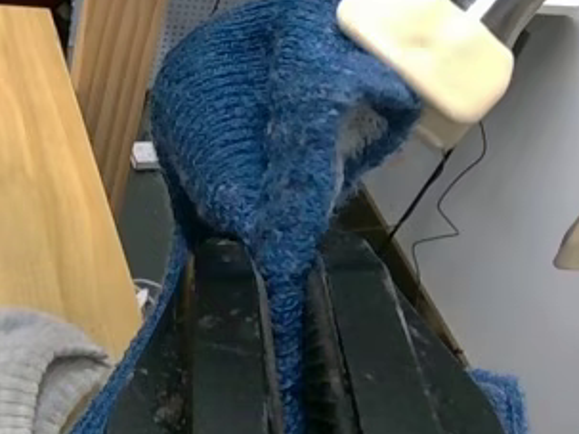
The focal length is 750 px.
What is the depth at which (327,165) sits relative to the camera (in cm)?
8.8

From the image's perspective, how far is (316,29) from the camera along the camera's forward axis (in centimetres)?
9.1

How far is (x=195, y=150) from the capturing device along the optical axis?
0.314 feet

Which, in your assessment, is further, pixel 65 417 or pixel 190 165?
pixel 65 417

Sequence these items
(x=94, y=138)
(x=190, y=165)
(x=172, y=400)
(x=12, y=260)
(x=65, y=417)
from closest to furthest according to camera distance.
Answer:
(x=172, y=400)
(x=190, y=165)
(x=65, y=417)
(x=12, y=260)
(x=94, y=138)

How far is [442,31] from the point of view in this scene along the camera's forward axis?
3.42 inches

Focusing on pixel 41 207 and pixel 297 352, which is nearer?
pixel 297 352

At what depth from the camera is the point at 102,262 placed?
330 millimetres

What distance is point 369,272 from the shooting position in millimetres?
86

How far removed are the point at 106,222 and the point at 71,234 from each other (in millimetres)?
19

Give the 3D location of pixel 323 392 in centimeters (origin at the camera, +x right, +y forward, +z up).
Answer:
(0.3, 7.3, -1.7)

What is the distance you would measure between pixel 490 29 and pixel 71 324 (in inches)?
9.73

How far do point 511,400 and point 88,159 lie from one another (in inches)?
12.93

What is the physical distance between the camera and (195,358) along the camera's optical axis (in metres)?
0.070

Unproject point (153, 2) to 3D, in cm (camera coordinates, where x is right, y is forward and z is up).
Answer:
(-7.6, 40.9, 12.1)

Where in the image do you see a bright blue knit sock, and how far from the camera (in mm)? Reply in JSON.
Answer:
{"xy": [255, 123], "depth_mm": 92}

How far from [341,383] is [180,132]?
4.2 centimetres

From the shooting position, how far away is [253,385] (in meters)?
0.069
